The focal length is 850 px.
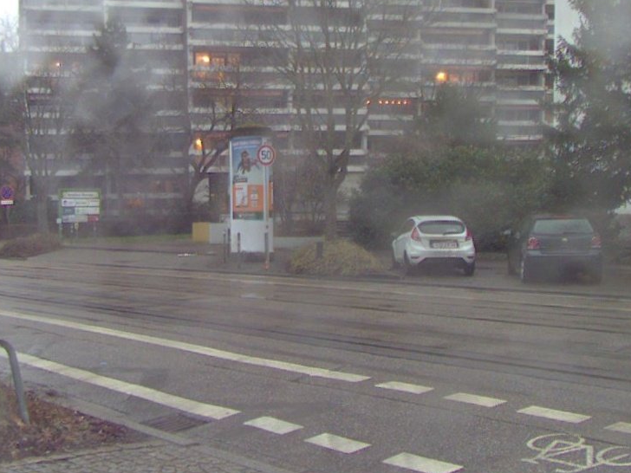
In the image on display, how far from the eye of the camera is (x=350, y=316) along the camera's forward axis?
12368 mm

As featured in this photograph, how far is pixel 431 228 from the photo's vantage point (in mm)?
21954

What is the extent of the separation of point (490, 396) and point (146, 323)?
553 cm

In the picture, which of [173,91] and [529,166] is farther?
[173,91]

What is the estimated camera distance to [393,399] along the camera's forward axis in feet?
24.5

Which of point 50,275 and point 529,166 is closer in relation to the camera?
point 50,275

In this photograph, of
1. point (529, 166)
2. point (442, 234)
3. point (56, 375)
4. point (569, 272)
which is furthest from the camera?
point (529, 166)

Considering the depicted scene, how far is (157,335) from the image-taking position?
34.8 feet

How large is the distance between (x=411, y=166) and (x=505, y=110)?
50.0 metres

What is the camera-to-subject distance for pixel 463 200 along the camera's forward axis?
93.6ft

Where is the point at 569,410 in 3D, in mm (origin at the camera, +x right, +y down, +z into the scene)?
(1922, 1297, 7034)

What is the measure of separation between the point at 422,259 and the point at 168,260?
848cm

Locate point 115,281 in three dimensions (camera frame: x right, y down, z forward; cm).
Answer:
(-440, 94, 1828)

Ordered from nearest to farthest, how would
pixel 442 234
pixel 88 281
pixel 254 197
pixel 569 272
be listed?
pixel 88 281 < pixel 569 272 < pixel 442 234 < pixel 254 197

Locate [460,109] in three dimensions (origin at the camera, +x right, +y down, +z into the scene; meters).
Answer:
(7.86, -6.84, 50.16)

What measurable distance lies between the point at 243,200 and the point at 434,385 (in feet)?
66.4

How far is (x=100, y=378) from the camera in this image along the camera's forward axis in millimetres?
8375

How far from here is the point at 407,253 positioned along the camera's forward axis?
22045 mm

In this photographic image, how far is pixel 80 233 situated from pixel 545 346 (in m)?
39.8

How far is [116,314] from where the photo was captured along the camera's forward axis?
504 inches

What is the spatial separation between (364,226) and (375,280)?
11963 millimetres

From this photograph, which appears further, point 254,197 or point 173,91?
point 173,91

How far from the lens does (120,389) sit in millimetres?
7717
